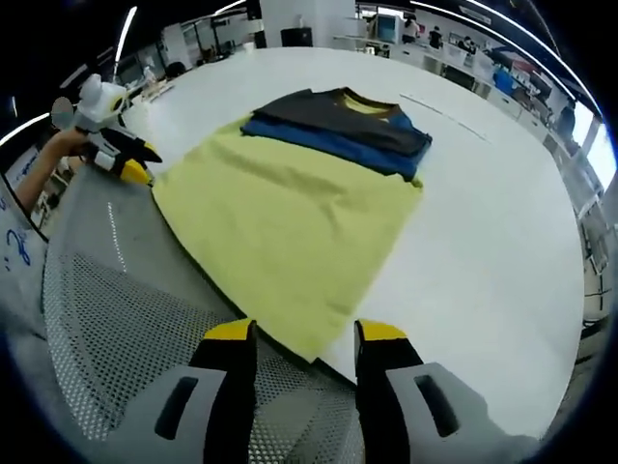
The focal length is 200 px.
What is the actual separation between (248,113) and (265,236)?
11.23 inches

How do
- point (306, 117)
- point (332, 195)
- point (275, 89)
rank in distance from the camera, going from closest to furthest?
1. point (332, 195)
2. point (306, 117)
3. point (275, 89)

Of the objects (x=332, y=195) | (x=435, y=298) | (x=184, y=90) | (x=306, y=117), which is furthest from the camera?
(x=184, y=90)

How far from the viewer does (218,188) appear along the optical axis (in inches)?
10.32

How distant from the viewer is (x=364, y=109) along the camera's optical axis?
1.146ft

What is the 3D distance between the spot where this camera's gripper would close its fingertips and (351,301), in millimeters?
55

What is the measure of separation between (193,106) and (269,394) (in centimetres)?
71.4

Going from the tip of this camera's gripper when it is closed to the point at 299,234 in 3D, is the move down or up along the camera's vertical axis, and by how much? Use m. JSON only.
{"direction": "up", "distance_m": 0.053}

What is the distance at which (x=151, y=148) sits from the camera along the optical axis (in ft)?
0.838

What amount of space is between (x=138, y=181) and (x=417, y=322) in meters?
0.383

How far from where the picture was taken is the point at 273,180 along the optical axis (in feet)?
0.852

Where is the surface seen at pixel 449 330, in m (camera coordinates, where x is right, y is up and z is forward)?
(0.142, -0.096, 0.148)

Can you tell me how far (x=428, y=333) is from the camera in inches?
5.93

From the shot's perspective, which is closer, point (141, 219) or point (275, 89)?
point (141, 219)

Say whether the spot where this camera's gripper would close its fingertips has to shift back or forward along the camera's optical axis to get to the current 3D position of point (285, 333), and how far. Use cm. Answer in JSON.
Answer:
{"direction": "forward", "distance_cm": 3.3}

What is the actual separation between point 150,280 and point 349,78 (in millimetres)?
689

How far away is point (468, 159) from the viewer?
0.899ft

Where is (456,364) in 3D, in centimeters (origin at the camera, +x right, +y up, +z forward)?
(14.8, -13.0, 12.7)

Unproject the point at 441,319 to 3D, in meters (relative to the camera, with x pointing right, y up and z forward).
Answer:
(0.134, -0.086, 0.155)

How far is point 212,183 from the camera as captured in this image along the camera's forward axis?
0.884 feet

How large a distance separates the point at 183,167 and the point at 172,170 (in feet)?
0.088

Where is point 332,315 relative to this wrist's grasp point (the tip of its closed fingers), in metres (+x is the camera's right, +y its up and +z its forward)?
(0.012, -0.018, 0.040)

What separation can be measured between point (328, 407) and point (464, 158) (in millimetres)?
426

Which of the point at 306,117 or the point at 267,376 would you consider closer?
the point at 267,376

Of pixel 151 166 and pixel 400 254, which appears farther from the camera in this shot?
pixel 151 166

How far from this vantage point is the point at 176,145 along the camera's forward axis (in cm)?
35.6

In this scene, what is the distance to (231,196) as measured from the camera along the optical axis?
25.2 cm
